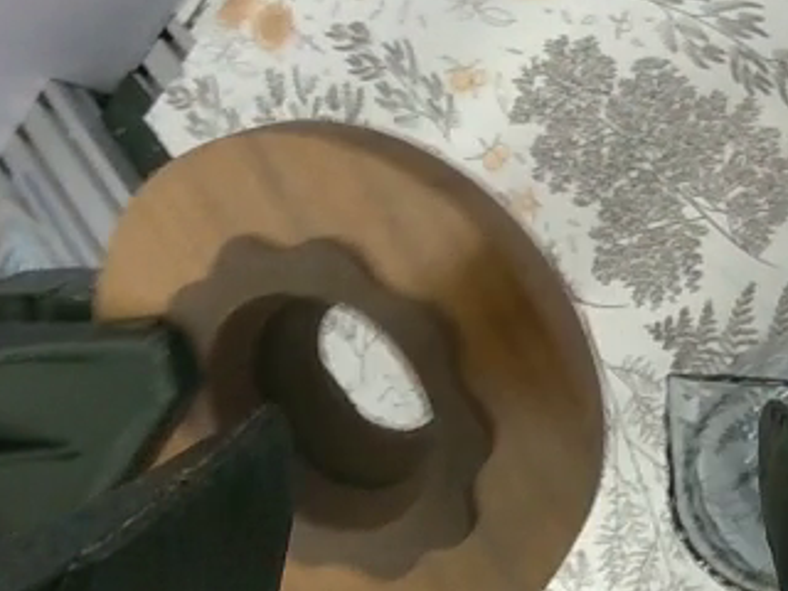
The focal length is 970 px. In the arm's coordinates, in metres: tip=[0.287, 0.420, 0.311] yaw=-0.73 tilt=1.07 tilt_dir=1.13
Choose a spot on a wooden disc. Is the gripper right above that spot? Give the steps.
Wooden disc: pixel (432, 530)
Going straight down, the gripper lands at: (535, 431)
Offset right in the picture: about -0.024 m
Offset up in the picture: about -0.017 m
Picture right, in the arm's axes = (cos(yaw), sin(yaw)) = (cos(-0.73), sin(-0.73)) = (0.745, -0.667)
Picture up, in the arm's axes = (-sin(yaw), cos(yaw)) = (0.667, 0.745)
Move = offset right * picture right + offset up * picture up = -0.024 * (0.745, -0.667) + (-0.017) * (0.667, 0.745) = (-0.029, 0.003) m
Goal = tip + move = (0.287, 0.420) + (-0.029, 0.003) = (0.258, 0.423) m
Length of the move = sqrt((-0.029)^2 + 0.003^2) = 0.029 m
Lined up (within 0.02 m)? 0.029 >= 0.02, so no
